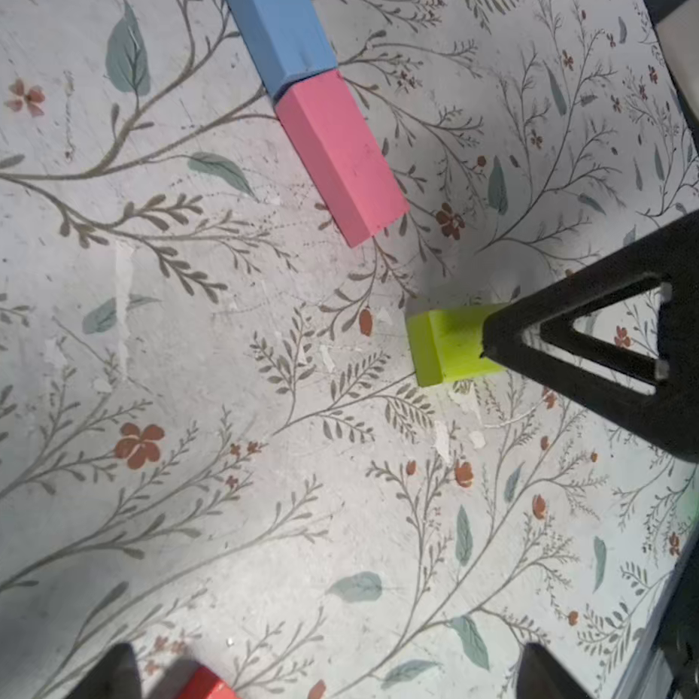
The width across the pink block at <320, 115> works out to 3 cm.
